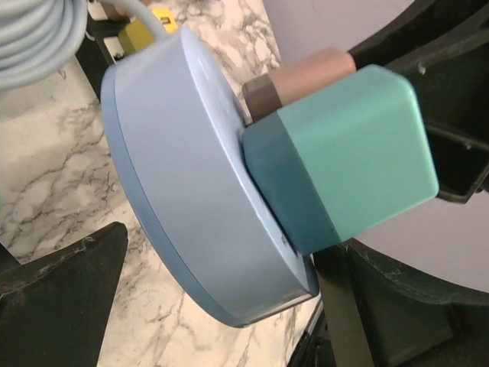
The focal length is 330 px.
Input: What is the Euclidean distance from the gripper fingertips to the teal plug seen at x=337, y=152?
Output: 78 mm
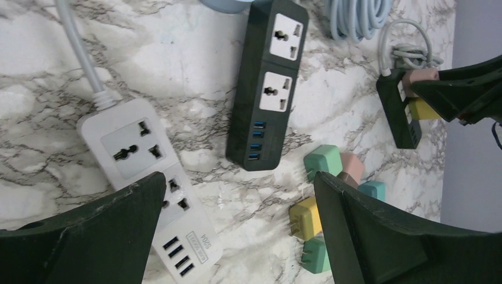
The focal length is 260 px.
Input: What is the Euclidean distance from the gripper fingertips to the green plug seen at x=323, y=160?
Output: 201 mm
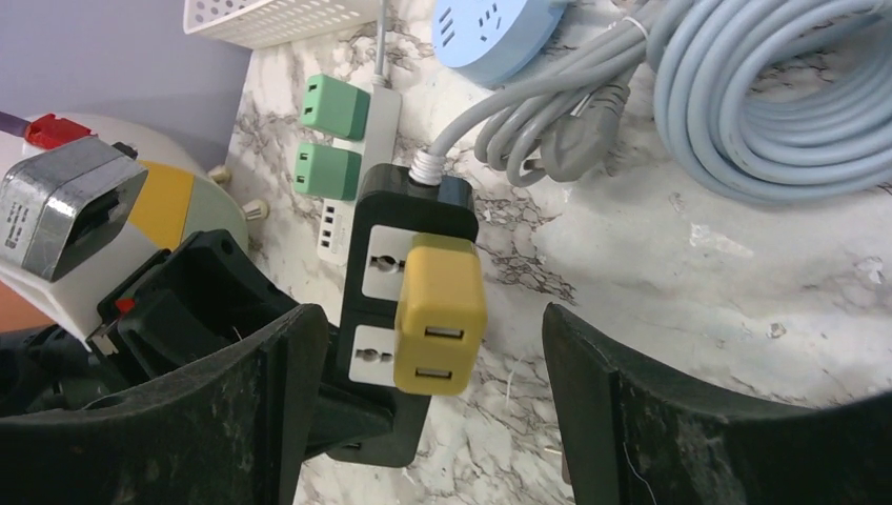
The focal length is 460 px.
Input: What is the Euclidean distance from the gripper fingertips to the white power strip seen at x=376, y=146?
Output: 273 mm
